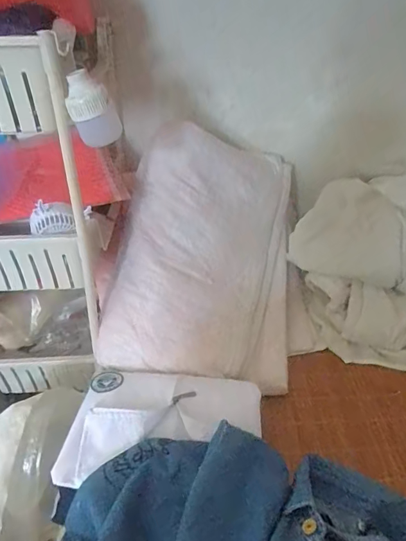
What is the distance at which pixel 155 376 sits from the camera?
0.692 m

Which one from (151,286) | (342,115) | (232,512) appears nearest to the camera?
(232,512)

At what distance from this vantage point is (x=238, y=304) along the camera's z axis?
0.778 meters

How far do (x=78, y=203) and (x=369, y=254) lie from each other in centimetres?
54.7

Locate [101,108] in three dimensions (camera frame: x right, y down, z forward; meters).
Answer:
(-0.128, -0.206, 0.522)

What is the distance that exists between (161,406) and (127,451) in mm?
80

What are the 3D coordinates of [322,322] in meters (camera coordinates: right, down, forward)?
(0.242, 0.106, 0.834)

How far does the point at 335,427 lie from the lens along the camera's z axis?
69.0cm

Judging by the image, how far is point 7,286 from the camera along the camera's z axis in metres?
0.724

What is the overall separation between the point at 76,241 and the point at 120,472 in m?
0.349

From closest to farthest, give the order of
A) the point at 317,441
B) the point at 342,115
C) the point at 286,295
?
the point at 317,441 < the point at 286,295 < the point at 342,115

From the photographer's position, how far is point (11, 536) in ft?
2.099

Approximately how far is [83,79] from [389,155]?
0.831m

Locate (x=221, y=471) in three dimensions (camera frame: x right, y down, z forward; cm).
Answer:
(2.5, 26.4, 53.9)

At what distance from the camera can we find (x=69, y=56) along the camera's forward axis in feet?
1.695

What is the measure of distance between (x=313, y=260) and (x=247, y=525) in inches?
20.04

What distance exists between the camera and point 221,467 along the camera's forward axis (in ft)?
1.776

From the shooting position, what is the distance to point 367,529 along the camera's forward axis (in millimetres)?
499

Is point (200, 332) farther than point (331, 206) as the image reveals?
No

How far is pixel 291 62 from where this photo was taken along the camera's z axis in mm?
911

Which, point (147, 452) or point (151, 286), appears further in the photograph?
point (151, 286)

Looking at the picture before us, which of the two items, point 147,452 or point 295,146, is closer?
point 147,452

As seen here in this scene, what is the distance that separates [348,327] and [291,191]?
33.8cm
